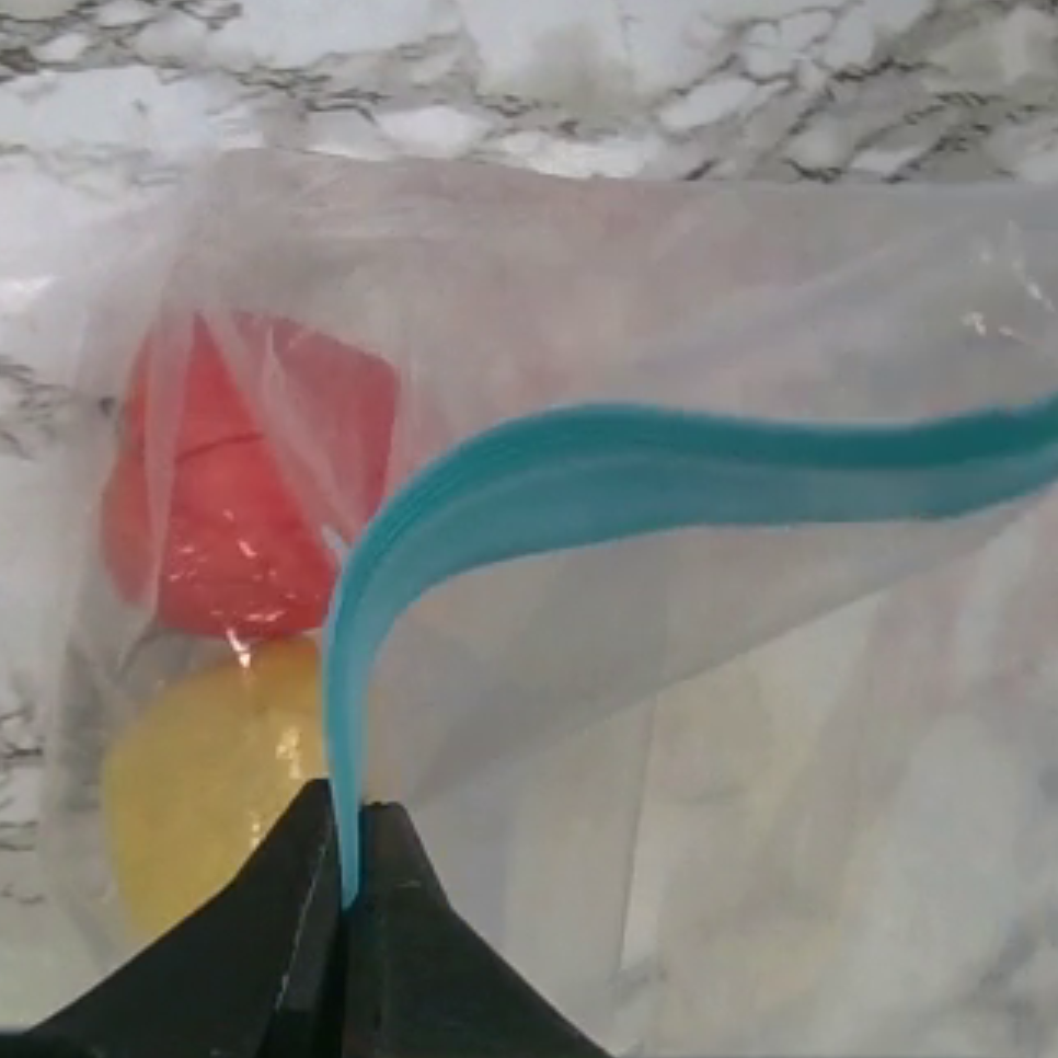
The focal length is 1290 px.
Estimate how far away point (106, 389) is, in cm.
28.2
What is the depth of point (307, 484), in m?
0.283
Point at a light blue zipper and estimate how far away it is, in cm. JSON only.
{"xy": [895, 464], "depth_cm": 34.0}
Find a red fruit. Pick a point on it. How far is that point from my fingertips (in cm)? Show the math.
Where the fingertips would meet: at (347, 832), depth ≈ 14.9 cm
Red fruit: at (267, 471), depth ≈ 27.9 cm
Ahead = object depth − fingertip depth = 27.9 − 14.9 = 13.0 cm
Right of the fingertips ≈ -2.3 cm
Down from the fingertips ≈ -6.2 cm
Total distance = √(ahead² + right² + down²) = √(13.0² + (-2.3)² + (-6.2)²) = 14.6 cm
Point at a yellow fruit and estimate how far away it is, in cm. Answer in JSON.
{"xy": [215, 760], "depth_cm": 27.6}
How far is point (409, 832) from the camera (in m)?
0.128
